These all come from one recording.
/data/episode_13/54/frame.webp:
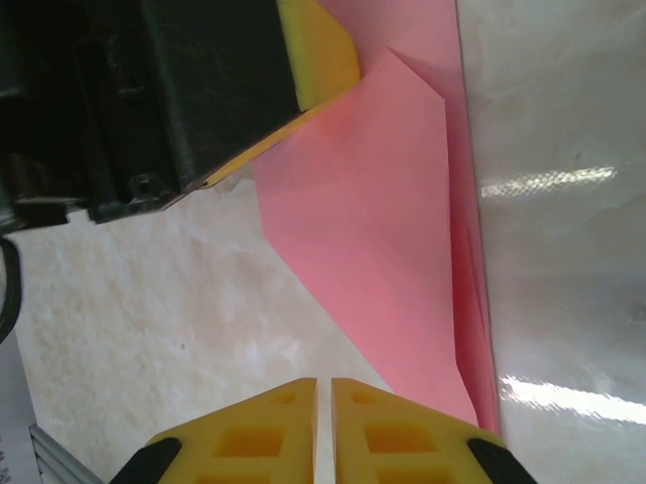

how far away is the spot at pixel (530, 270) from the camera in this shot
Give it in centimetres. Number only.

11.1

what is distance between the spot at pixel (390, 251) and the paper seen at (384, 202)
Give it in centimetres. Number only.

1.7

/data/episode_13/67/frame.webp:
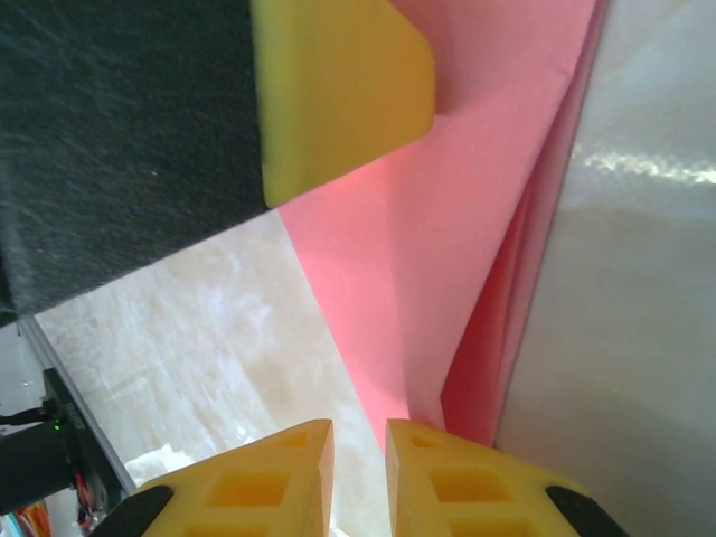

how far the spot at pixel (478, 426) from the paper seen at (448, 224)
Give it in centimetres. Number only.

4.2

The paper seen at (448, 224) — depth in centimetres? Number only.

8.7

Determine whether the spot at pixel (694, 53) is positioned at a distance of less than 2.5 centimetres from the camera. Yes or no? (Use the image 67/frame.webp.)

no

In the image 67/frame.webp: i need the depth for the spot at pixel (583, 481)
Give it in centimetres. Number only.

7.7

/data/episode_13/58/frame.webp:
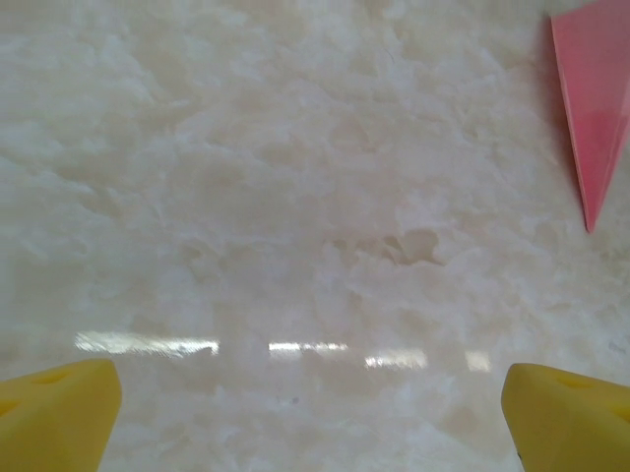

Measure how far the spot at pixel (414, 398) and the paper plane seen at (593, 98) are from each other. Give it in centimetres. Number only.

26.6

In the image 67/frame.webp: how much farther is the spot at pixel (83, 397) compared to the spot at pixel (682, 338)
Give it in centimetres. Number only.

30.2

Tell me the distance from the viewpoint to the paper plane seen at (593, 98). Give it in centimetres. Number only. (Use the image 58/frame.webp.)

29.7

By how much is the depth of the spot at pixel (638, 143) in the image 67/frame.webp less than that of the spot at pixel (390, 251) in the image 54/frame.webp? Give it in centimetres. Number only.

7.5

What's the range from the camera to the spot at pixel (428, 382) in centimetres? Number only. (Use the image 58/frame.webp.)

24.7

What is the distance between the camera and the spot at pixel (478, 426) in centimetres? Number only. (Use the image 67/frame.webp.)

9.0

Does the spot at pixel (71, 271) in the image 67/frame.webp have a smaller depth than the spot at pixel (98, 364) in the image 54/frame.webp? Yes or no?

yes

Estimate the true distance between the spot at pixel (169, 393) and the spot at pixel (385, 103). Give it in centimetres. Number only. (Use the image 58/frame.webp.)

24.8

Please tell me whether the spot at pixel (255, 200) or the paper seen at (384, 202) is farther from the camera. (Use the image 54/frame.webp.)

spot at pixel (255, 200)

